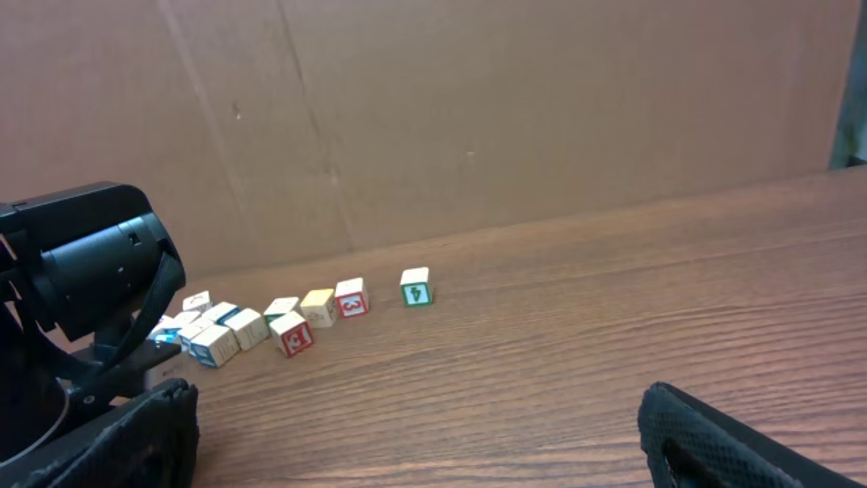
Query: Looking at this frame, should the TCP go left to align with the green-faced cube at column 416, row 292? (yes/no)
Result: Yes.
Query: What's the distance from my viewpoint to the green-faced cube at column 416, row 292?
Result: About 475 millimetres from the camera.
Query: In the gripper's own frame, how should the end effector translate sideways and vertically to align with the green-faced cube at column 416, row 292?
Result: You'd move 17 millimetres left and 175 millimetres down.
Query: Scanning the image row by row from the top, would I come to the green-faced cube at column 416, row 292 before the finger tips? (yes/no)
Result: Yes.
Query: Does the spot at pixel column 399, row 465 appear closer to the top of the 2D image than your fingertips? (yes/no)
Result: No.
